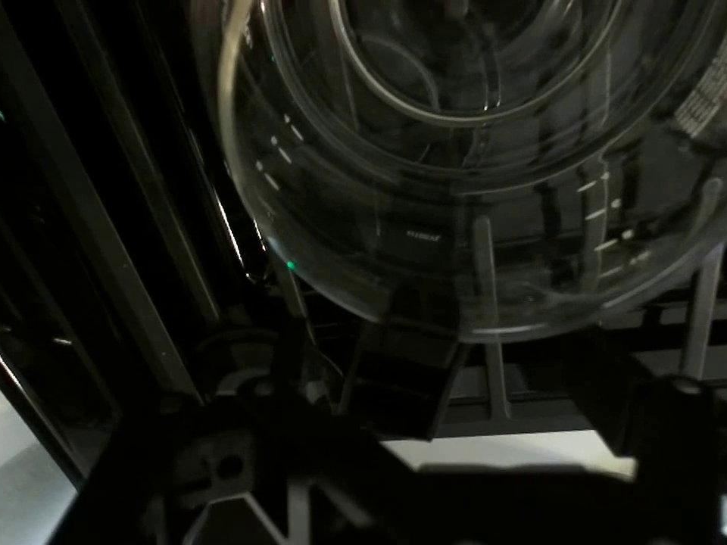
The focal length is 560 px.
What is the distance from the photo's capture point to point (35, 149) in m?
0.273

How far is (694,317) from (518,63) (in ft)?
0.512

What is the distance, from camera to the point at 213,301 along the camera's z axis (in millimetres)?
315

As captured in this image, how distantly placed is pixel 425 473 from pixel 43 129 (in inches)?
10.36

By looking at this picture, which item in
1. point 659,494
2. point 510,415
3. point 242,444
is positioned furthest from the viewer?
point 510,415

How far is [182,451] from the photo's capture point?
3.88 inches

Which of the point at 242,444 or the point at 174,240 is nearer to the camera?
the point at 242,444

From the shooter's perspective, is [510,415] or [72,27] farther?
[510,415]

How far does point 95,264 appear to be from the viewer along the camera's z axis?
0.307 meters

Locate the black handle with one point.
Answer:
(407, 378)

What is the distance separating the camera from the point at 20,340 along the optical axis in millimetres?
364

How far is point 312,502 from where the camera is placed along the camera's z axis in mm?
99

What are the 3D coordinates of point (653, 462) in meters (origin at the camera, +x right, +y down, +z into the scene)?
(0.046, 0.030, 0.091)

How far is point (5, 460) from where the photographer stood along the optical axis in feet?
1.497

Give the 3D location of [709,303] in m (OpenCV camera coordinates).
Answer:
(0.165, 0.015, 0.275)

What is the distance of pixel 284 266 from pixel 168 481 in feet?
0.662

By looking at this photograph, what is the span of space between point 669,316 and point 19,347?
41.0cm

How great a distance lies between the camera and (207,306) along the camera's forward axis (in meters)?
0.315
